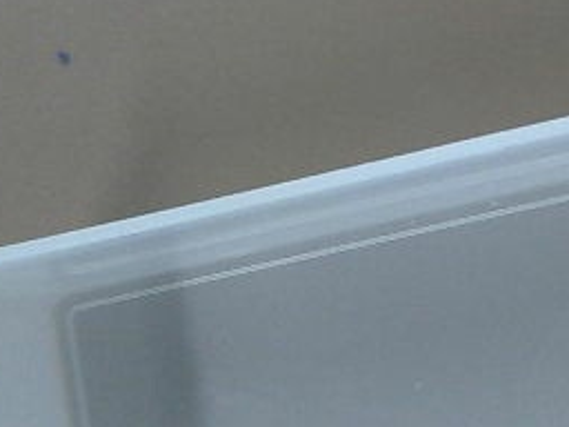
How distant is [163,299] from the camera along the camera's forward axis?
345mm

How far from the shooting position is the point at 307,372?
1.103 ft

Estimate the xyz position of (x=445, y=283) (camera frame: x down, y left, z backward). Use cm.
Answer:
(2.2, -5.1, -32.9)

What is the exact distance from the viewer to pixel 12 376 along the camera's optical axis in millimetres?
352

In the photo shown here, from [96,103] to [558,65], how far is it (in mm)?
153

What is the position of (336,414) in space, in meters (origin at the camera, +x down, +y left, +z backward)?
(0.064, -0.017, -0.334)

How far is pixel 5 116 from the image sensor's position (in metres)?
0.357

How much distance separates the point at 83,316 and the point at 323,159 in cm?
9.2

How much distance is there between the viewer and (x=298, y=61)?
340mm

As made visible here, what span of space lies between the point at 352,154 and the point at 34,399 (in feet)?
0.420

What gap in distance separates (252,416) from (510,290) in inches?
3.59

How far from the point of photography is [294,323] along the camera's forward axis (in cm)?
33.7

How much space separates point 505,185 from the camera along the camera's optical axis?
32.4 centimetres

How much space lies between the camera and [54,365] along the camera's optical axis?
1.149 ft

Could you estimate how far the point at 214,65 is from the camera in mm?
345

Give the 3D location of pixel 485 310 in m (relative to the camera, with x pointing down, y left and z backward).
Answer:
(0.031, -0.064, -0.326)

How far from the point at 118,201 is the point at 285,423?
0.090 meters

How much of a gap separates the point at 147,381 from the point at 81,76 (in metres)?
0.102
